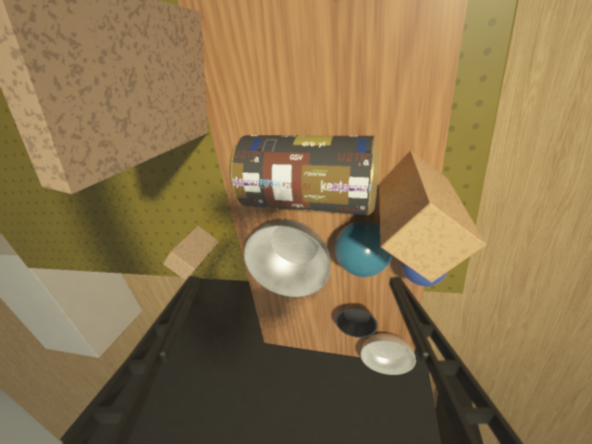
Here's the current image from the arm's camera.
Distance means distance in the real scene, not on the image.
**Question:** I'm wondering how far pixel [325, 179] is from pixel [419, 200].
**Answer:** about 7 cm

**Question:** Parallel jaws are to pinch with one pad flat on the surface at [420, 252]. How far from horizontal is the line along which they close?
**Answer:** about 90 deg

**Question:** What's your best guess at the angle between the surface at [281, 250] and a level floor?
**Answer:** about 1 deg

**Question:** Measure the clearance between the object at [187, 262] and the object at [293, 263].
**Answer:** about 6 cm

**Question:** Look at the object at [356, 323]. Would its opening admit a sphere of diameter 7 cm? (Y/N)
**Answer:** N

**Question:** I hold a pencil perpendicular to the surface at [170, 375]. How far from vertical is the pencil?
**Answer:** about 90 deg

